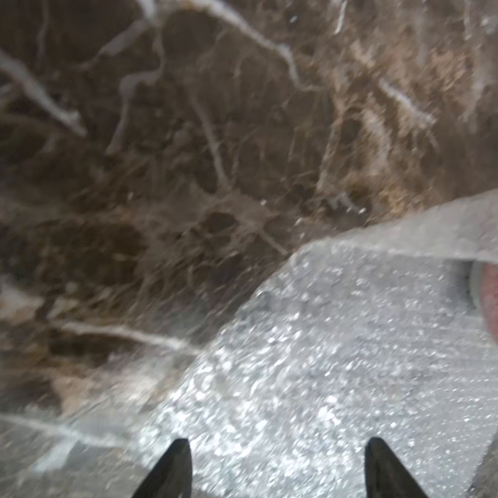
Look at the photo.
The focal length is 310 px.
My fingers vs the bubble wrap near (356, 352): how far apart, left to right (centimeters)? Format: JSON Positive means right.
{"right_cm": 4.7}
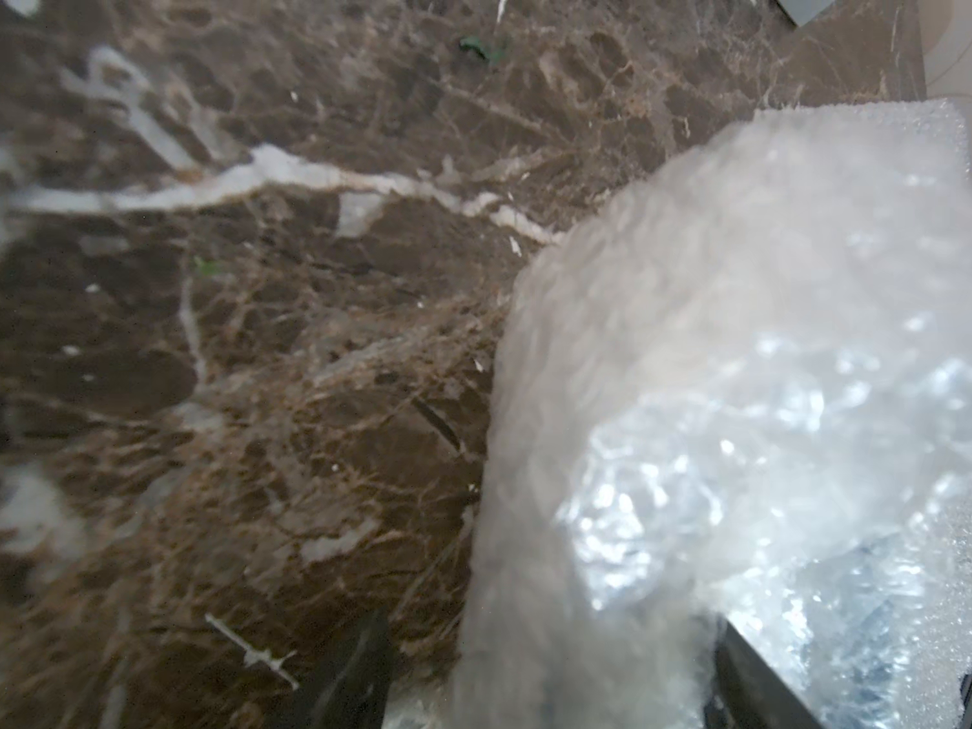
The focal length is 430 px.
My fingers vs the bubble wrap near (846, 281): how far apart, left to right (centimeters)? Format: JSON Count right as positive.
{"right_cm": 4.4}
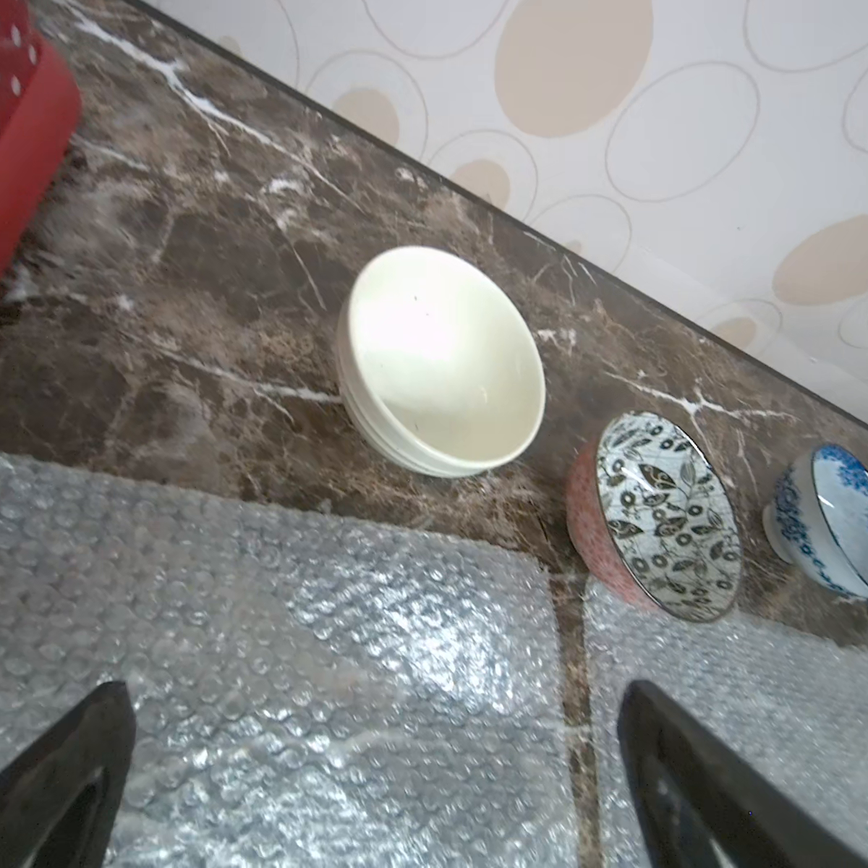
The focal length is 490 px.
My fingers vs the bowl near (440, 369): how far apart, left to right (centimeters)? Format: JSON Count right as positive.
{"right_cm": 4.1}
